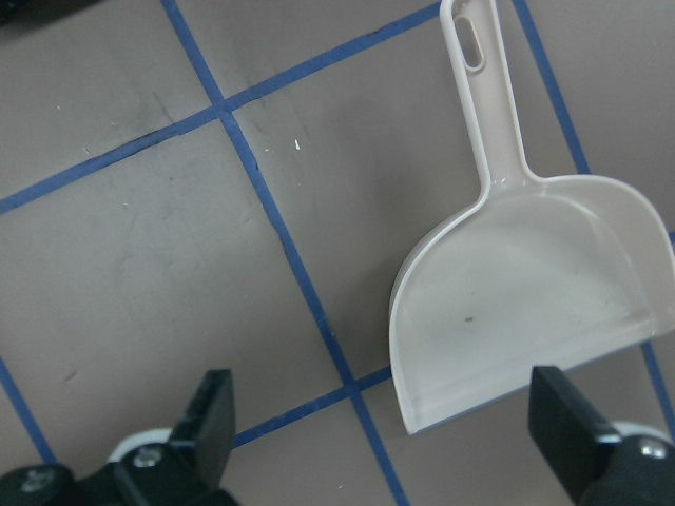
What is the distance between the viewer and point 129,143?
0.366 meters

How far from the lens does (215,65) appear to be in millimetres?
364

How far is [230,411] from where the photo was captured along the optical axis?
0.140 meters

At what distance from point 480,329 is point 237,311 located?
19.4cm

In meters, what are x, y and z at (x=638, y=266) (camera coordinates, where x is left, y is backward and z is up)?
(-0.234, -0.393, -0.012)

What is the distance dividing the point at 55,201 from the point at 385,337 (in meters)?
0.272

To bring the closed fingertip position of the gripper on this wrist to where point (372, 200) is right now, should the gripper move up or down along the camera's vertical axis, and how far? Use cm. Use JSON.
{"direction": "up", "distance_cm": 7.8}

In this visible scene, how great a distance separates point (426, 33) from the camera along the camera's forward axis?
371 mm

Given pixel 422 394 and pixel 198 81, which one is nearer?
pixel 198 81

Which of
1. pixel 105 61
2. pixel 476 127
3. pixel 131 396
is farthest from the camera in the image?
pixel 131 396

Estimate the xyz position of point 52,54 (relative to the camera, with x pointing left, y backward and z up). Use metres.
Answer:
(0.213, -0.355, 0.143)

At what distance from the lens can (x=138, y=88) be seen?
14.24 inches

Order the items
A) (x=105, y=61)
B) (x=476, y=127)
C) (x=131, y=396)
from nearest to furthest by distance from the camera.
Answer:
(x=476, y=127)
(x=105, y=61)
(x=131, y=396)

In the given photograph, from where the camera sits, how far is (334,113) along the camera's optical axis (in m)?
0.373

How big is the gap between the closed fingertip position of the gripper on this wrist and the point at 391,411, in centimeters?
26.2

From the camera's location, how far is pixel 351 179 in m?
0.380

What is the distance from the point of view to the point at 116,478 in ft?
0.299

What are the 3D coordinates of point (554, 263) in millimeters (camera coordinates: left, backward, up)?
(-166, -394, -9)

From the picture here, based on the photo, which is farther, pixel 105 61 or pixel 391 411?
pixel 391 411

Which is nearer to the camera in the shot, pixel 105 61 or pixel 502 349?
pixel 105 61

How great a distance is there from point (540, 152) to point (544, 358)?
6.57 inches

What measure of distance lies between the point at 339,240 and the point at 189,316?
0.428 ft

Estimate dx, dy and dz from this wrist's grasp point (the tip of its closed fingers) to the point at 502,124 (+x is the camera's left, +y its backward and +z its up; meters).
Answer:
(-0.089, -0.158, 0.120)

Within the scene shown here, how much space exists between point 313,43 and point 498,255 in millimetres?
216

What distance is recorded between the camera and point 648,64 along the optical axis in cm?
38.4

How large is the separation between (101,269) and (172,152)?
0.104 m

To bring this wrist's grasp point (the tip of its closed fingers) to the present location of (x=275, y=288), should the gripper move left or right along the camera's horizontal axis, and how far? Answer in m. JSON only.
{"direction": "left", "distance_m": 0.066}
